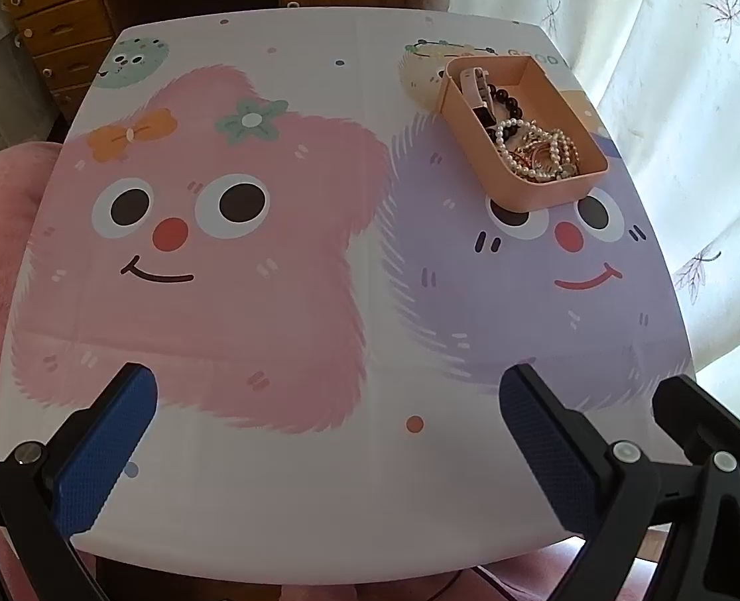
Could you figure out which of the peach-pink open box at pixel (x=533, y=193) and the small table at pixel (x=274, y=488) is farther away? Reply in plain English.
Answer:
Between the peach-pink open box at pixel (x=533, y=193) and the small table at pixel (x=274, y=488), the one lying at greater depth is the peach-pink open box.
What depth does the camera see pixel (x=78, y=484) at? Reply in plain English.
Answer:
The z-distance from the camera to pixel (x=78, y=484) is 5.9 centimetres.
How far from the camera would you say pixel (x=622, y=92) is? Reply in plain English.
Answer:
From the viewpoint of this photo, pixel (x=622, y=92) is 37.1 centimetres away.
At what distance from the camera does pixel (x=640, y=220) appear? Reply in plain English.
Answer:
Pixel (x=640, y=220) has a depth from the camera of 38.4 centimetres.
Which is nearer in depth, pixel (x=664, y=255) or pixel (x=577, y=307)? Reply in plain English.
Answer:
Depth-wise, of pixel (x=664, y=255) and pixel (x=577, y=307), the nearer is pixel (x=577, y=307).
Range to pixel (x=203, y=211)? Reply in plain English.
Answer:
Pixel (x=203, y=211) is at a depth of 33.4 centimetres.
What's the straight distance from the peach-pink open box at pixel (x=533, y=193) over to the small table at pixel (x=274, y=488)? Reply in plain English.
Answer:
The 3D distance between the peach-pink open box at pixel (x=533, y=193) and the small table at pixel (x=274, y=488) comes to 31.8 centimetres.
